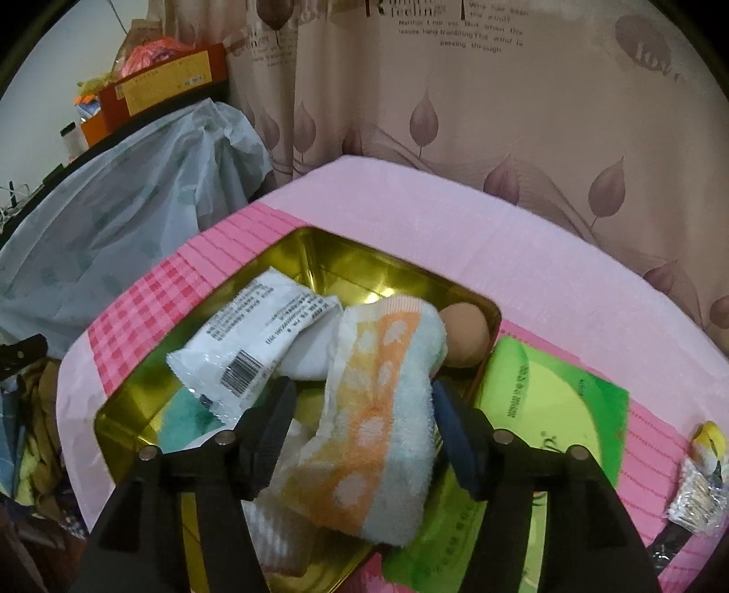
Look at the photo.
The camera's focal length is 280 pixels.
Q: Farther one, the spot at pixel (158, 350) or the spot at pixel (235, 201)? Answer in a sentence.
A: The spot at pixel (235, 201) is the more distant one.
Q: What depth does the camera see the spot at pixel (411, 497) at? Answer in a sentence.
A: The spot at pixel (411, 497) sits about 0.086 m away.
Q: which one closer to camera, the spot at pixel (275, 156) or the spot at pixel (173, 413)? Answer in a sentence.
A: Pretty sure it's the spot at pixel (173, 413).
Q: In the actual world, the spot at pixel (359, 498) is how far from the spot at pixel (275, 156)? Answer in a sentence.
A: They're about 0.584 m apart.
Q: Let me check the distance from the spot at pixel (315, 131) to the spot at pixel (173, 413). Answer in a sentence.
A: I'd say 0.461 m.
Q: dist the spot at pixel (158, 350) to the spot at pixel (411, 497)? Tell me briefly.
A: Just about 0.179 m.
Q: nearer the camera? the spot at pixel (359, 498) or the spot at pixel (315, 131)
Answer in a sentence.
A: The nearer one is the spot at pixel (359, 498).
